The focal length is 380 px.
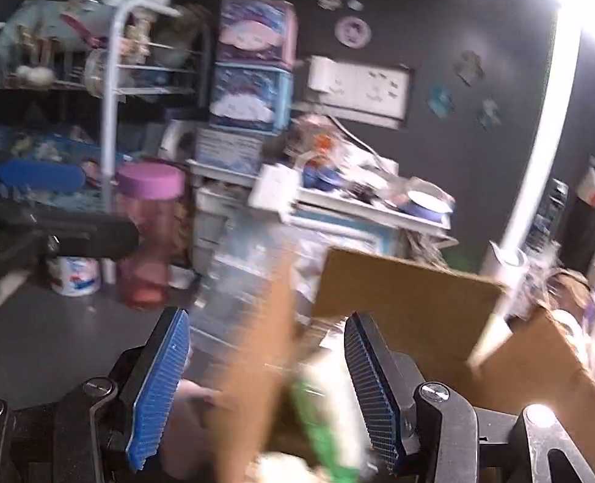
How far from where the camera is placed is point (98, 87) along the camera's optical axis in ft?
1.165

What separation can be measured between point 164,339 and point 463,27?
0.593m

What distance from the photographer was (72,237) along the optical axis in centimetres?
11.9

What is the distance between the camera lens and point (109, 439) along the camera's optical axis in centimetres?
6.2

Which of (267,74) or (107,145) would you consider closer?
(107,145)

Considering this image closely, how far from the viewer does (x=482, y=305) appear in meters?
0.225

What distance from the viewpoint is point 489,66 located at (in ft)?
1.577

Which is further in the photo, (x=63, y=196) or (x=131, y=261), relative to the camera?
(x=63, y=196)

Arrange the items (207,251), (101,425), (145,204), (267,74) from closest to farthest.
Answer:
(101,425) → (145,204) → (267,74) → (207,251)

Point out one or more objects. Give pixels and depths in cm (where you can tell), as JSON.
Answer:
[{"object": "open box", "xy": [420, 294], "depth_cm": 23.6}, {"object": "wire rack", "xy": [48, 99]}]

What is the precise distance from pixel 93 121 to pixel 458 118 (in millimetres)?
672

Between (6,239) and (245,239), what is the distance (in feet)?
1.138

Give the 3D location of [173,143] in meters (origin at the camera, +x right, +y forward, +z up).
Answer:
(-0.177, 0.507, 0.140)

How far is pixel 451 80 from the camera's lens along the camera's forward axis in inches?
19.96

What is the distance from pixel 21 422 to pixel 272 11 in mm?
483

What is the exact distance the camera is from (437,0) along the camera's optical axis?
1.521 feet

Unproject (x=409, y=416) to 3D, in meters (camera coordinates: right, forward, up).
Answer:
(0.026, 0.075, -0.039)

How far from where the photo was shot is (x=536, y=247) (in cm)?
47.8
